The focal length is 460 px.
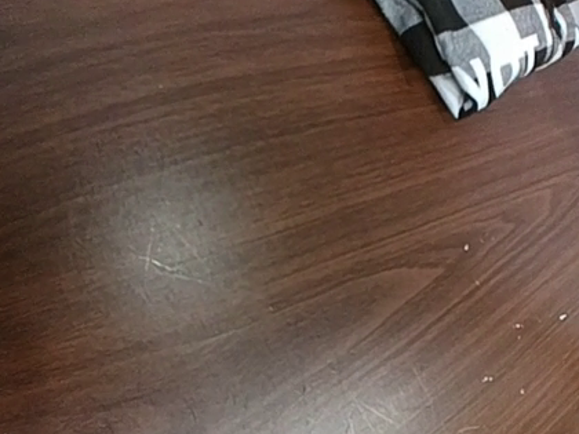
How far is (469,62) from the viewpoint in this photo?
27.4 cm

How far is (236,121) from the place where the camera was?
0.771 feet

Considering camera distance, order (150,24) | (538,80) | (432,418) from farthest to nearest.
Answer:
(538,80) > (432,418) > (150,24)

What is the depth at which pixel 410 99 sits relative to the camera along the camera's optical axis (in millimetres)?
287

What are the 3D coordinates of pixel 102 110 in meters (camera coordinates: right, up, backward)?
(-0.090, 0.051, -0.208)

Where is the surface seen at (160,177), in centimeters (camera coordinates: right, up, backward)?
(-6.1, 1.9, -21.5)

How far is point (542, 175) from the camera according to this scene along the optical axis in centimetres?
33.6

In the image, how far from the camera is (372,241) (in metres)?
0.257

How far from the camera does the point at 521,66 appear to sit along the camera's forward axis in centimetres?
29.7

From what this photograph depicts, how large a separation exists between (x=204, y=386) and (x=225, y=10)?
0.198 meters

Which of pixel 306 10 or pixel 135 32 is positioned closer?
pixel 135 32

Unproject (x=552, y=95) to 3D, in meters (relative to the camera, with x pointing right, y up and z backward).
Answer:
(0.234, 0.115, -0.364)

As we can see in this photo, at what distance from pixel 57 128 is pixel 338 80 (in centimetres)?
15.8

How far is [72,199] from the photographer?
0.196 m

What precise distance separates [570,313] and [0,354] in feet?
1.284

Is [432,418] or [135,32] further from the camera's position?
[432,418]

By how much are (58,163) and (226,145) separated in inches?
3.28

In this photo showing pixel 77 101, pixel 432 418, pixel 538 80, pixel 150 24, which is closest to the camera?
pixel 77 101

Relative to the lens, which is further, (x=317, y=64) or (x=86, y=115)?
(x=317, y=64)

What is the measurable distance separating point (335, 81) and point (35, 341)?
0.210m

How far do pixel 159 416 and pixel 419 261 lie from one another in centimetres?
17.1

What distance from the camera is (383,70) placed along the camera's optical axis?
0.282 meters

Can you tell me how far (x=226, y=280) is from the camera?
220mm
